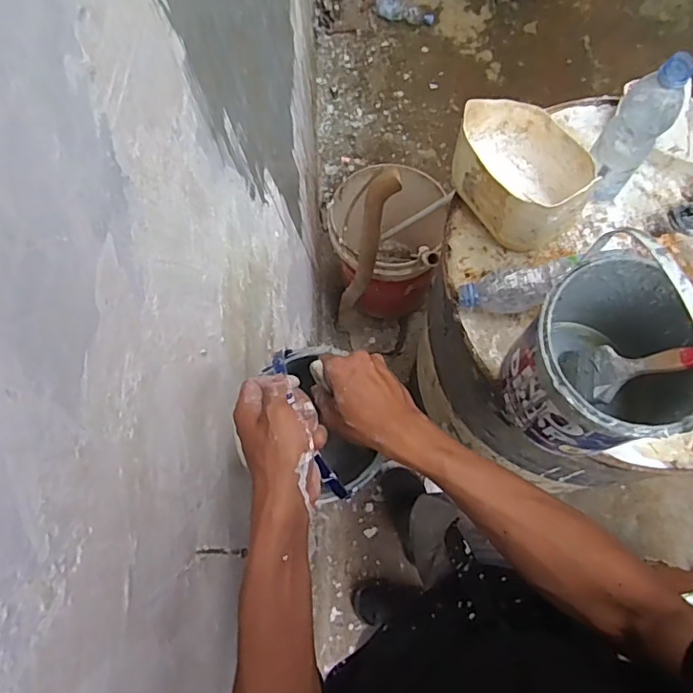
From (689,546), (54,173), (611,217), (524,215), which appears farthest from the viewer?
(689,546)

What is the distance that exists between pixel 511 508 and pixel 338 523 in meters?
1.101

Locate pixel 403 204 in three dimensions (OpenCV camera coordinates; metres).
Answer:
(0.166, -0.401, 1.494)

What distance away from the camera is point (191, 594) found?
482mm

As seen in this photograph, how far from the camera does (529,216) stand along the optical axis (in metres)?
0.629

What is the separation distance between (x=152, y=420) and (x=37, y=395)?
140 mm

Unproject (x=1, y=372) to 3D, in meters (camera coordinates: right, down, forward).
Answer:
(-0.149, 0.011, 0.254)

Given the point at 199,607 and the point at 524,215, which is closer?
the point at 199,607

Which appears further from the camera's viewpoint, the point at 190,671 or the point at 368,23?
the point at 368,23

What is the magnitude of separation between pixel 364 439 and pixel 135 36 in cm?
37.0

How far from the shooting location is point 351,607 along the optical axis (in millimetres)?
1443

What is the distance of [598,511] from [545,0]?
6.844 feet

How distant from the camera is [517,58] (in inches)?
81.39

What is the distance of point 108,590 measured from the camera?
0.343m

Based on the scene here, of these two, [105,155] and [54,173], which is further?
[105,155]

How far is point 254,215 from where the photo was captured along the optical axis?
2.720 ft

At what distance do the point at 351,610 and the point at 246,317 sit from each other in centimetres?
102.8

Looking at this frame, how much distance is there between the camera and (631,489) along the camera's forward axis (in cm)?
152.4

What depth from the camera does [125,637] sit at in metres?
0.361

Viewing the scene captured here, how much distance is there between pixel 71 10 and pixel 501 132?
23.48 inches

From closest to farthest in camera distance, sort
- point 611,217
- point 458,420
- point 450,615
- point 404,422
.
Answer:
1. point 404,422
2. point 450,615
3. point 611,217
4. point 458,420

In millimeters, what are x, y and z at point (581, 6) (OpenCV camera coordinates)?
(1008, -1456, 2149)

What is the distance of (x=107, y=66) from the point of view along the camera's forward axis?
0.372 metres
